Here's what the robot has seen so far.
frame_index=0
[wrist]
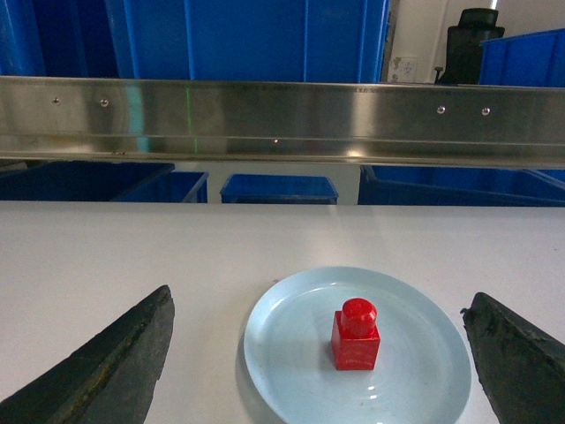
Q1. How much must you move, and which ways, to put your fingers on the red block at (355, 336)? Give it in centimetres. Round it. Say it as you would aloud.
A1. right by four centimetres, down by fifteen centimetres, forward by twelve centimetres

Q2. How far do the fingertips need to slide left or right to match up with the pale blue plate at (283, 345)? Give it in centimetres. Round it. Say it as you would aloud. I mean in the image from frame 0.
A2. left by two centimetres

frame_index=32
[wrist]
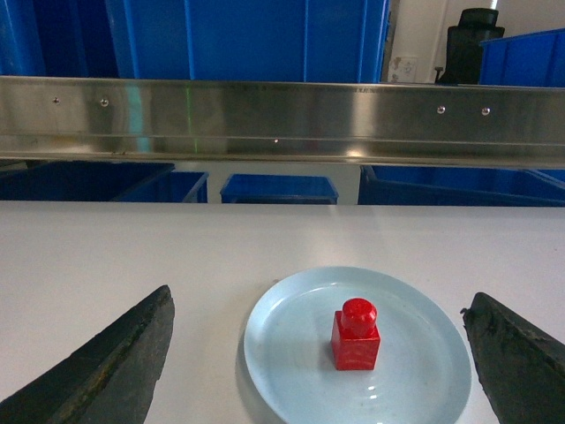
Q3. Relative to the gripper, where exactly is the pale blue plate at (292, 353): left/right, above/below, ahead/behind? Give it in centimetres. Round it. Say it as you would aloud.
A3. left by one centimetre, down by eighteen centimetres, forward by thirteen centimetres

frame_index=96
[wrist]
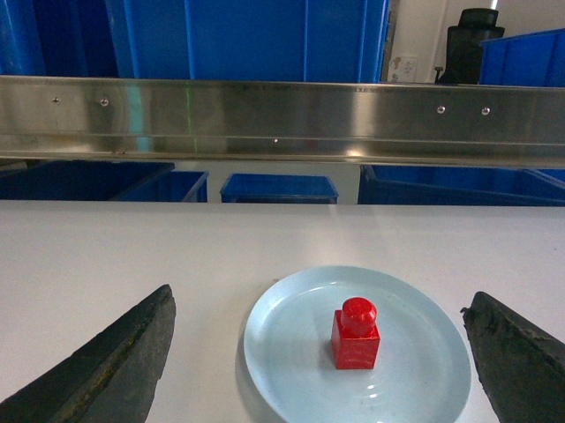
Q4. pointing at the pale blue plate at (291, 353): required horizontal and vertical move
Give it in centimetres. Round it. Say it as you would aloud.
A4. left by one centimetre, down by eighteen centimetres

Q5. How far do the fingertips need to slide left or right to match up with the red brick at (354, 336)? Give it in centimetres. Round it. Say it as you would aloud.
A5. right by four centimetres

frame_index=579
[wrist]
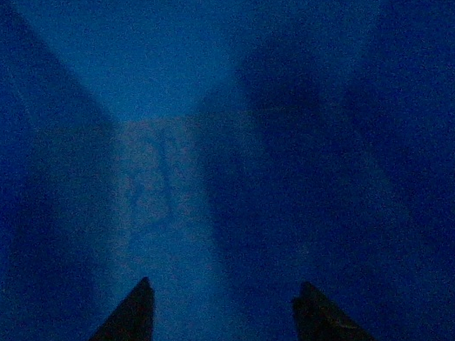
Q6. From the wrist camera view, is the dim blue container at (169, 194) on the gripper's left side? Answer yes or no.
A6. yes

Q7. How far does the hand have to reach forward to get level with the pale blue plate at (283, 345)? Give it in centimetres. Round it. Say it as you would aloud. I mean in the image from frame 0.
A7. fourteen centimetres

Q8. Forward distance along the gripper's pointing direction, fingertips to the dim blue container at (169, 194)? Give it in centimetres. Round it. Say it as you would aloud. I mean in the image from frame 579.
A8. eighteen centimetres

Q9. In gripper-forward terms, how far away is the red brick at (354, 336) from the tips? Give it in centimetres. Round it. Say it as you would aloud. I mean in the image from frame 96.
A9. twelve centimetres

